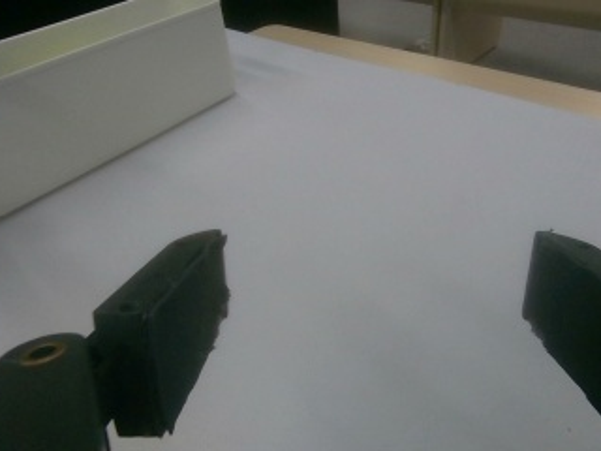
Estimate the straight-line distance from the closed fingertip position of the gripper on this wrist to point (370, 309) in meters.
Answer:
0.13

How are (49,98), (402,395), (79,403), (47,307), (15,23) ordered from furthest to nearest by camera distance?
(15,23) → (49,98) → (47,307) → (402,395) → (79,403)

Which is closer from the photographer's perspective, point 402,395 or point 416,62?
point 402,395

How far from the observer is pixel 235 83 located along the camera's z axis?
479 millimetres

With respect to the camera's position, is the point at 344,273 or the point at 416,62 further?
the point at 416,62

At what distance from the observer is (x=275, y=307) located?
0.24 m

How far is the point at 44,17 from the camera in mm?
1097

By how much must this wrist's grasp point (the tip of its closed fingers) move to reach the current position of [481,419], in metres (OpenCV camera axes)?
(0.064, 0.082, 0.070)

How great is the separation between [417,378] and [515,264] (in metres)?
0.10

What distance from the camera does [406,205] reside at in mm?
289

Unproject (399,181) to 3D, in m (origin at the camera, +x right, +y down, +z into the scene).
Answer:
(0.077, -0.034, 0.310)

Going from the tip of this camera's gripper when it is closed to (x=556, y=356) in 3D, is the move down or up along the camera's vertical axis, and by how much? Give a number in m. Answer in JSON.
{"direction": "down", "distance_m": 0.019}

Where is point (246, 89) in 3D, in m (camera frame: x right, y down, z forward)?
(-0.059, -0.153, 0.464)

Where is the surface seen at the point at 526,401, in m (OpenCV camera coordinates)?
(0.107, 0.083, 0.183)

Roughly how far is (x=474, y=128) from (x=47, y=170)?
36.0cm

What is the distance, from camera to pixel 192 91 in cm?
41.3

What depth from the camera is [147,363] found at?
67 mm

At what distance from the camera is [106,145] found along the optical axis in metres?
0.38

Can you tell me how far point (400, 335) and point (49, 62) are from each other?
0.32 metres

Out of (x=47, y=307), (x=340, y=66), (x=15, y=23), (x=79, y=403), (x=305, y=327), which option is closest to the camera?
(x=79, y=403)

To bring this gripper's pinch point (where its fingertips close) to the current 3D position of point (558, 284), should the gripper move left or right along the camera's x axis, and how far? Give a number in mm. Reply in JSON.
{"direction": "right", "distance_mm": 35}

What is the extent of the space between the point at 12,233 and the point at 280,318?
0.758 feet

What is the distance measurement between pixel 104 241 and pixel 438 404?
0.823ft

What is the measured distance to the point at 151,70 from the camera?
1.230ft

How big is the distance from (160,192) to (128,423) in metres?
0.29

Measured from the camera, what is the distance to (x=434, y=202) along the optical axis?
0.29 m

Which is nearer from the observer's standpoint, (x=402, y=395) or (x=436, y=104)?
(x=402, y=395)
